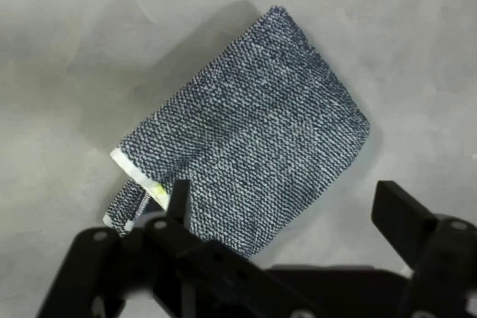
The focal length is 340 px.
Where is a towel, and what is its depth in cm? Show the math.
Position in the image: (258, 130)
Endpoints: (176, 94), (289, 222)
Size in the image = sqrt((289 - 176)^2 + (222 - 94)^2) = 171 px
Real size: about 13.9 cm
Depth = focal length * real size / size in the image = 340 * 13.9 / 171 = 27.6 cm
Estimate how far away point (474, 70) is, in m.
0.365
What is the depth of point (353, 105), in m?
0.279
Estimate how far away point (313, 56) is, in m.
0.265
